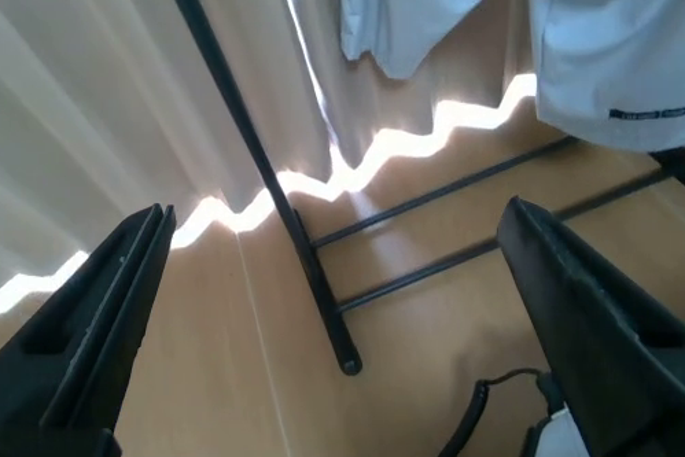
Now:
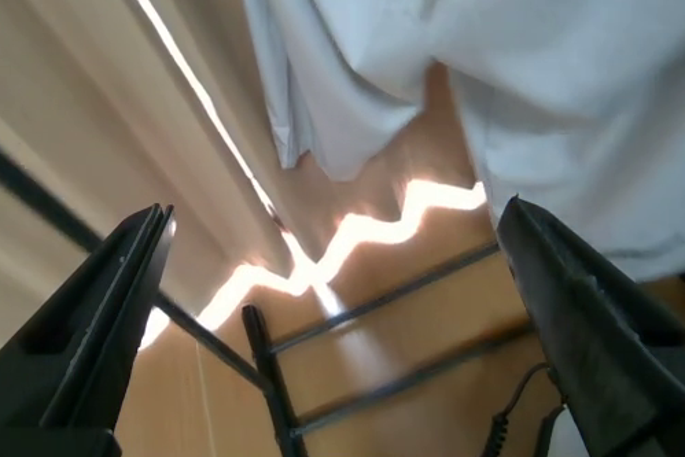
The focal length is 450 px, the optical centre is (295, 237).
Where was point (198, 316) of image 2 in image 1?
[240, 216]
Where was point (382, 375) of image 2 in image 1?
[410, 267]
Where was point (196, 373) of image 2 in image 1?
[239, 266]
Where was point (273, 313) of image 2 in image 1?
[311, 215]
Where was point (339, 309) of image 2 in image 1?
[373, 211]
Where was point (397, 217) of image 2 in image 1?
[429, 131]
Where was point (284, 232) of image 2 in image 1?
[330, 134]
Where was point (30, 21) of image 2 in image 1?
out of view
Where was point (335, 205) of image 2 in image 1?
[377, 113]
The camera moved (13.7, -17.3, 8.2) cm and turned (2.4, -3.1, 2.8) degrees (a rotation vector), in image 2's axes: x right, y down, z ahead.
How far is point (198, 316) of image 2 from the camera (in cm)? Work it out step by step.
In image 1: (240, 216)
Lens distortion: small
Corrected for the turn = (240, 216) rotated by (-2.4, 3.1, -2.8) degrees = (264, 237)
Parallax in y = 237 − 316 = -79 px
Pixels from centre = 237 − 237 = 0 px
Depth = (focal length × move down − pixels from centre × move ahead) / parallax = (450 × (-17.3) − 0 × 8.2) / (-79) = (-7785 − 0) / (-79) = -7785 / (-79) = 98.5 cm
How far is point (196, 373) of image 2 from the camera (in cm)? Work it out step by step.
In image 1: (239, 266)
Lens distortion: small
Corrected for the turn = (239, 266) rotated by (-2.4, 3.1, -2.8) degrees = (265, 287)
Parallax in y = 287 − 373 = -86 px
Pixels from centre = 287 − 237 = 50 px
Depth = (focal length × move down − pixels from centre × move ahead) / parallax = (450 × (-17.3) − 50 × 8.2) / (-86) = (-7785 − 410) / (-86) = -8195 / (-86) = 95.3 cm
